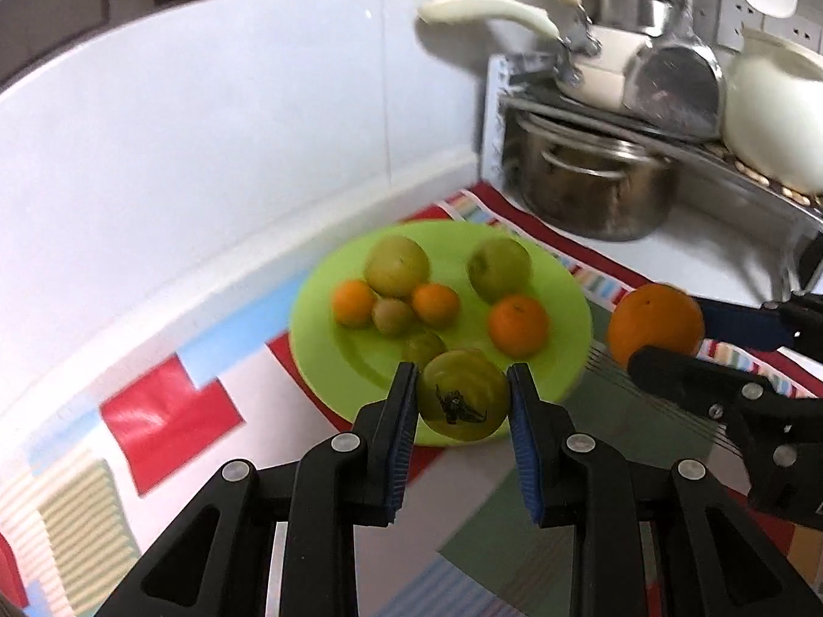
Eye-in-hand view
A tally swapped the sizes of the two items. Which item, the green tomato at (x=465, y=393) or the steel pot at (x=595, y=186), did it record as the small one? The steel pot.
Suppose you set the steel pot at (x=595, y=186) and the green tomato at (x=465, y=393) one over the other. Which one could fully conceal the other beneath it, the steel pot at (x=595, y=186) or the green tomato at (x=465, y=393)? The steel pot.
